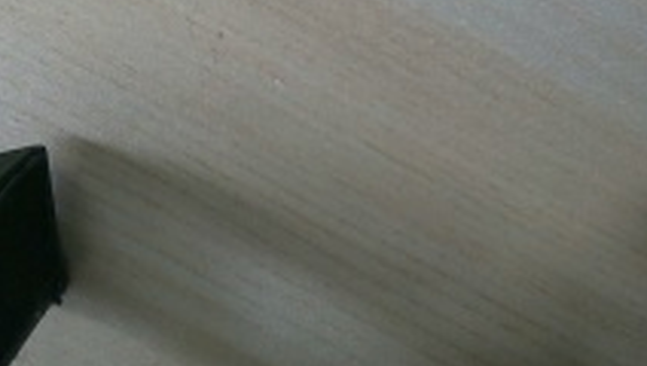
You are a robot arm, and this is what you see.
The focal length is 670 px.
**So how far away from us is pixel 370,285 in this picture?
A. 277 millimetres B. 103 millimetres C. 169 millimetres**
B

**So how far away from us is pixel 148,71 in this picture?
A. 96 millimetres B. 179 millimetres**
A

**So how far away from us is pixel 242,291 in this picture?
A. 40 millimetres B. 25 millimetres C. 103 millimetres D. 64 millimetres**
C

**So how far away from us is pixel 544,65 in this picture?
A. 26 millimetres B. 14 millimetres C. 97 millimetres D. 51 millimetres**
C

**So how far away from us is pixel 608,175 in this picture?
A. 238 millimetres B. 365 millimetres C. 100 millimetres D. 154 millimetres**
C

